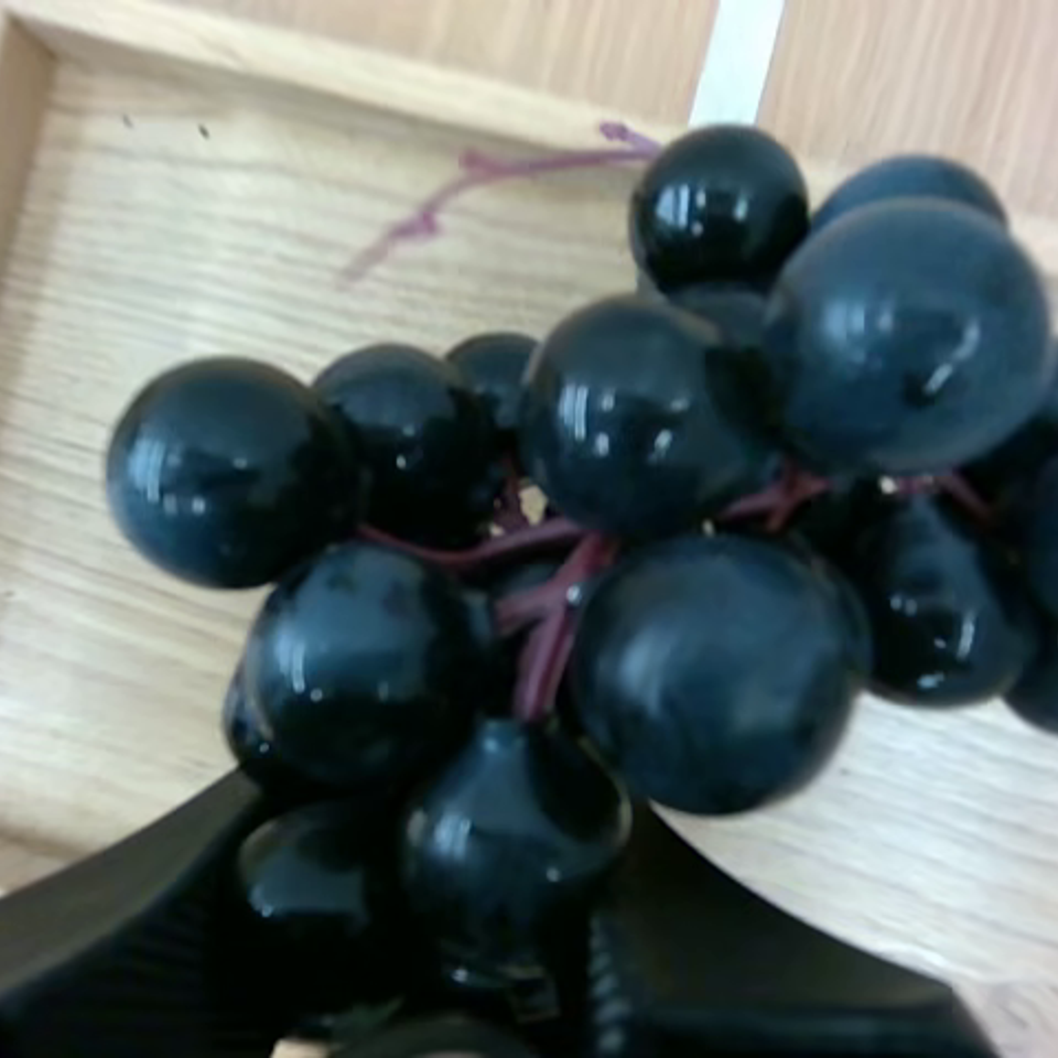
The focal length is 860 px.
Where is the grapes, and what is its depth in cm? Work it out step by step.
Location: (640, 488)
Edge pixels: (528, 469), (737, 369)
Size in pixels = √((737 − 528)² + (469 − 369)²) = 232 px
True size ≈ 2.2 cm
Depth = focal length × true size ÷ size in pixels = 860 × 2.2 ÷ 232 = 8.2 cm
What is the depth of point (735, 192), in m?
0.097
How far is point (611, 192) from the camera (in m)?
0.150
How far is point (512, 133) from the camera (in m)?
0.139
